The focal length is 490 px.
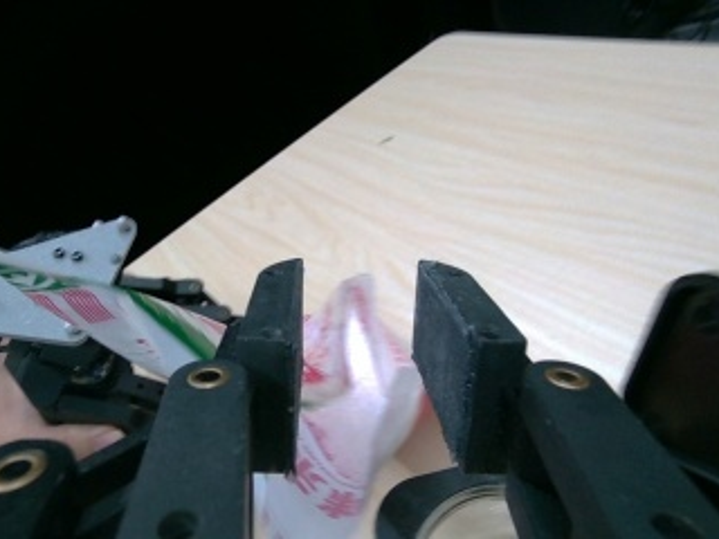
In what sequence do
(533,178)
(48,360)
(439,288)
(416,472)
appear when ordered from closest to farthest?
(439,288), (48,360), (416,472), (533,178)

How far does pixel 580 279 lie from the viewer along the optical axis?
0.313 m

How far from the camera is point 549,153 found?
15.98 inches

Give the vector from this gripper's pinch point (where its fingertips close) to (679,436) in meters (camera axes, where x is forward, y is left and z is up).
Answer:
(0.020, -0.083, -0.037)

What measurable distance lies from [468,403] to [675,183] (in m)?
0.340

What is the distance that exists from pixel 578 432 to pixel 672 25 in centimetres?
194.5

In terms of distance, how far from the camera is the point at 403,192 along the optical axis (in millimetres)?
430

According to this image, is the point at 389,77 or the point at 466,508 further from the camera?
the point at 389,77

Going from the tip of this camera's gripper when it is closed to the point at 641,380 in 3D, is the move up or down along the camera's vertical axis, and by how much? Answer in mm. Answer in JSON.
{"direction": "down", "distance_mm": 25}

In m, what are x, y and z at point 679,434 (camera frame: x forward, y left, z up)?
(0.132, -0.082, -0.043)

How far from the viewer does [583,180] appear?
1.223 ft

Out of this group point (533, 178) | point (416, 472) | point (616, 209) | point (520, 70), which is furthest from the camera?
point (520, 70)

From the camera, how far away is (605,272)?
0.311 meters

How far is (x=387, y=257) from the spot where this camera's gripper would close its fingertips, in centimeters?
26.6

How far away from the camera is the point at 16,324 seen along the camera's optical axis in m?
0.165

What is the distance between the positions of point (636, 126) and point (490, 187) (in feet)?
0.395

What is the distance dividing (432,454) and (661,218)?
0.212 m

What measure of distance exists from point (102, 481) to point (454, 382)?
2.13 inches

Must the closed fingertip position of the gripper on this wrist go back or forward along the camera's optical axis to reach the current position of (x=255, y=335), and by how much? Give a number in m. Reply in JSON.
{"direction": "back", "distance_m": 0.041}

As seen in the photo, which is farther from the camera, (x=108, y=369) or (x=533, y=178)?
(x=533, y=178)

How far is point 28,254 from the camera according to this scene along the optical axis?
0.177 meters

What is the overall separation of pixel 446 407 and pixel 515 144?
0.383 meters

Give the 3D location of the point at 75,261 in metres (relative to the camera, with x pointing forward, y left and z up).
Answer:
(0.184, 0.113, 0.003)

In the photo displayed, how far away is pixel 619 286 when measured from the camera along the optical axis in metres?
0.302

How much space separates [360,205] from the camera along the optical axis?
1.427 feet

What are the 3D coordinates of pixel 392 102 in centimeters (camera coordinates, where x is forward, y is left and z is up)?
(54.9, -3.5, 18.7)

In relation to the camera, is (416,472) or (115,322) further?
(416,472)
